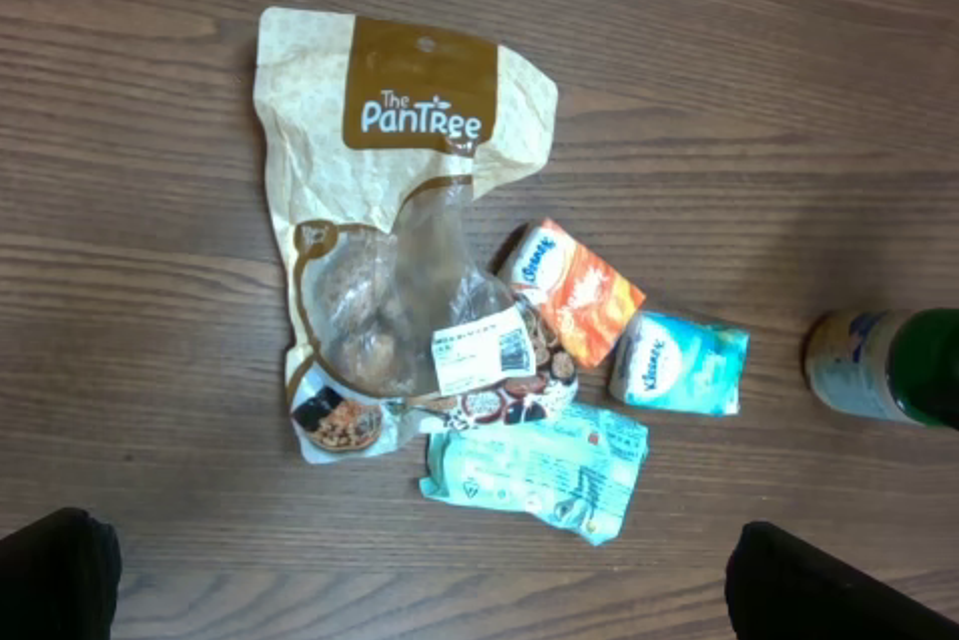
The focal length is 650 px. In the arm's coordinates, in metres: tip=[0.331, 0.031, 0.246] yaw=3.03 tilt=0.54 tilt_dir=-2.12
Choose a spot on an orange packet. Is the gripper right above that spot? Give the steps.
Orange packet: pixel (562, 277)
Spot straight below the gripper: (294, 399)
Error right in the image ≈ 0.139 m
Error up in the image ≈ 0.064 m
Image right, in the arm's axes = (cos(yaw), sin(yaw)) = (cos(3.03), sin(3.03)) = (-0.994, 0.111)
Image up, in the arm's axes = (-sin(yaw), cos(yaw)) = (-0.111, -0.994)
Move = error right × image right + error up × image up = 0.139 × (-0.994, 0.111) + 0.064 × (-0.111, -0.994) = (-0.145, -0.048) m
Target = tip + move = (0.331, 0.031) + (-0.145, -0.048) = (0.186, -0.017) m
Distance to move = √((-0.145)² + (-0.048)²) = 0.153 m
Lined up (within 0.02 m)? 0.153 ≥ 0.02, so no
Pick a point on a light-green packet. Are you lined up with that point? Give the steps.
Light-green packet: pixel (548, 468)
Spot straight below the gripper: (294, 399)
Error right in the image ≈ 0.132 m
Error up in the image ≈ -0.038 m
Image right, in the arm's axes = (cos(yaw), sin(yaw)) = (cos(3.03), sin(3.03)) = (-0.994, 0.111)
Image up, in the arm's axes = (-sin(yaw), cos(yaw)) = (-0.111, -0.994)
Move = error right × image right + error up × image up = 0.132 × (-0.994, 0.111) + (-0.038) × (-0.111, -0.994) = (-0.127, 0.052) m
Target = tip + move = (0.331, 0.031) + (-0.127, 0.052) = (0.204, 0.083) m
Distance to move = √((-0.127)² + 0.052²) = 0.137 m
Lined up (within 0.02 m)? 0.137 ≥ 0.02, so no
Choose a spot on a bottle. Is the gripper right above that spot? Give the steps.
Bottle: pixel (879, 354)
Spot straight below the gripper: (294, 399)
Error right in the image ≈ 0.322 m
Error up in the image ≈ 0.025 m
Image right, in the arm's axes = (cos(yaw), sin(yaw)) = (cos(3.03), sin(3.03)) = (-0.994, 0.111)
Image up, in the arm's axes = (-sin(yaw), cos(yaw)) = (-0.111, -0.994)
Move = error right × image right + error up × image up = 0.322 × (-0.994, 0.111) + 0.025 × (-0.111, -0.994) = (-0.323, 0.011) m
Target = tip + move = (0.331, 0.031) + (-0.323, 0.011) = (0.008, 0.042) m
Distance to move = √((-0.323)² + 0.011²) = 0.323 m
Lined up (within 0.02 m)? 0.323 ≥ 0.02, so no
